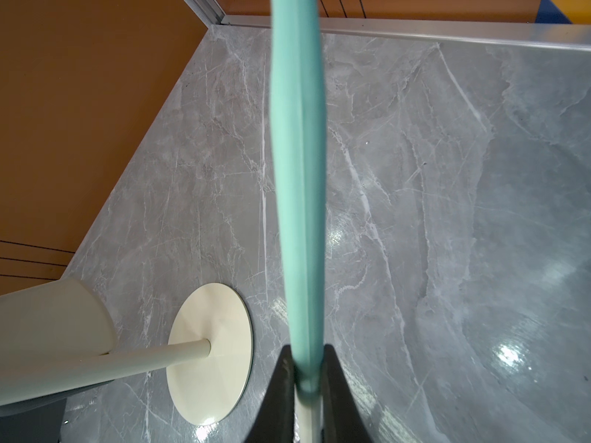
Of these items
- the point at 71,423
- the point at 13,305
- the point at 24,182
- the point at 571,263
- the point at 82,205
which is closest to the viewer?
the point at 571,263

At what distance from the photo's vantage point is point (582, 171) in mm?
168

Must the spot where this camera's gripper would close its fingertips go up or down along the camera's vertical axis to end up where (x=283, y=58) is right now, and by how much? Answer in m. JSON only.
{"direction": "up", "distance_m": 0.078}

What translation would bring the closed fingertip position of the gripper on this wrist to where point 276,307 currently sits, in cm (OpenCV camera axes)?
(-2.5, 3.8, 17.5)

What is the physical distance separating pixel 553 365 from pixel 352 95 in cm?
28.7

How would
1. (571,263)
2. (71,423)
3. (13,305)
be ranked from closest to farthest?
(571,263), (13,305), (71,423)

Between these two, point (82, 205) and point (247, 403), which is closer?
point (247, 403)

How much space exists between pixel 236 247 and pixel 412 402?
0.24m

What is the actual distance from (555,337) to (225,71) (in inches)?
21.42

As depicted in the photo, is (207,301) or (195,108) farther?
(195,108)

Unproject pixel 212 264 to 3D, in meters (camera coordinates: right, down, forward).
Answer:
(-0.110, 0.053, 0.341)

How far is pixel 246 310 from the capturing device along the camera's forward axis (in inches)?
11.32

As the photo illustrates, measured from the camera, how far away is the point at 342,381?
0.242 ft

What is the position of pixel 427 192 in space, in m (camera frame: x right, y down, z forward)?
(0.121, -0.025, 0.220)

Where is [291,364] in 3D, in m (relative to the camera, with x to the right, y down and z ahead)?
(-0.001, 0.044, 0.083)

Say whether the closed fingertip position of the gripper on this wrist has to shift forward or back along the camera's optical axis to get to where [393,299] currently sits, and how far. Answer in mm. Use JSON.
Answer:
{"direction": "forward", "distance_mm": 116}

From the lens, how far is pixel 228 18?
0.55 meters

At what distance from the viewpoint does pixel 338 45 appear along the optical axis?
33.2 centimetres

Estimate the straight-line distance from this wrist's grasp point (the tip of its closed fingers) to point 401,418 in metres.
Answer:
0.15

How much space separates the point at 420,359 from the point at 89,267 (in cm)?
61.2

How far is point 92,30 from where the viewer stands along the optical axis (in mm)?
481

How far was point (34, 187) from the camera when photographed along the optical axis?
1.739 feet

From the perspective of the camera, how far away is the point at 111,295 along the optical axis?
0.45m

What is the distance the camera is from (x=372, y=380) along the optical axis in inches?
8.02

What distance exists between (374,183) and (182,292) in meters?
0.29

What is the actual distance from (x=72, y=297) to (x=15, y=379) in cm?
9.2

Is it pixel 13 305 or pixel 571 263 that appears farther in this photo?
pixel 13 305
